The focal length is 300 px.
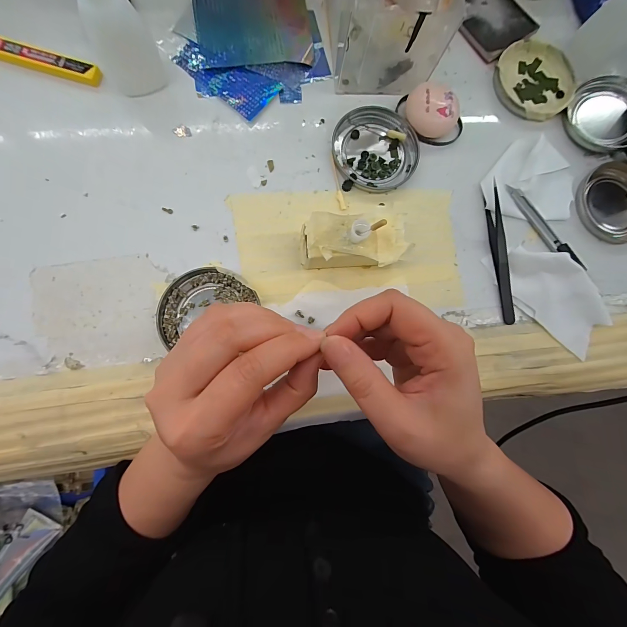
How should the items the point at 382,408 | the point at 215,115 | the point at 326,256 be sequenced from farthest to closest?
1. the point at 215,115
2. the point at 326,256
3. the point at 382,408

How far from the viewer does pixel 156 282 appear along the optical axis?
9.63 inches

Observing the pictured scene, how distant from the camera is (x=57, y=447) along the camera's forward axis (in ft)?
0.719

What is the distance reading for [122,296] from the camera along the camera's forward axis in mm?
241

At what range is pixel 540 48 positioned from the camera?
0.300 m

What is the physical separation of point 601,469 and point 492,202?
1.282m

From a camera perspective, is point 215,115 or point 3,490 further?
point 3,490

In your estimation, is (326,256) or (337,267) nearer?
(326,256)

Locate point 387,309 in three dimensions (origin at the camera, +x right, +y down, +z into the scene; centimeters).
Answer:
(3.8, -0.2, 15.3)

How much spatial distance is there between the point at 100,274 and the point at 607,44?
50.8cm

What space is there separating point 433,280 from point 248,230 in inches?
6.72

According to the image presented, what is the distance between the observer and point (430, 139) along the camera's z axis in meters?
0.278

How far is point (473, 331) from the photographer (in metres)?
0.263

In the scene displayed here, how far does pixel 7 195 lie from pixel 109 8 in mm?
159

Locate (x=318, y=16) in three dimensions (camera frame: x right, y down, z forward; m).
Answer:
(0.005, -0.290, 0.289)

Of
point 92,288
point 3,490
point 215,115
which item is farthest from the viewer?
point 3,490

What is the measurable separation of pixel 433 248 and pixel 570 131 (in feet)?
0.641

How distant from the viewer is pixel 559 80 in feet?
0.986

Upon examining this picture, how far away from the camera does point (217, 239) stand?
25.3 centimetres

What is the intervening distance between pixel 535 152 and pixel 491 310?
0.515ft

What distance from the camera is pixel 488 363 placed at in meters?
0.262

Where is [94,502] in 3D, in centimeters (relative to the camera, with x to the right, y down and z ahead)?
(-17.0, 14.6, 23.0)

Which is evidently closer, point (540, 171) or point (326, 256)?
point (326, 256)
